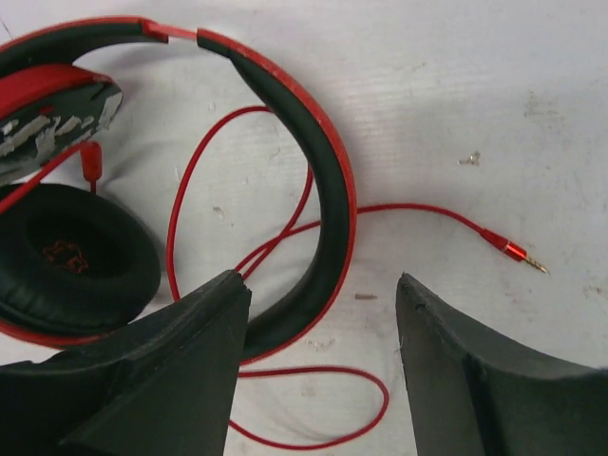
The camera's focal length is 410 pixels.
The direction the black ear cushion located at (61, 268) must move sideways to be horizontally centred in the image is right.
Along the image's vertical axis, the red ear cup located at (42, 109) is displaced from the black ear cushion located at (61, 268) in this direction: up.
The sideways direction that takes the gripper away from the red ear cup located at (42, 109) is right.
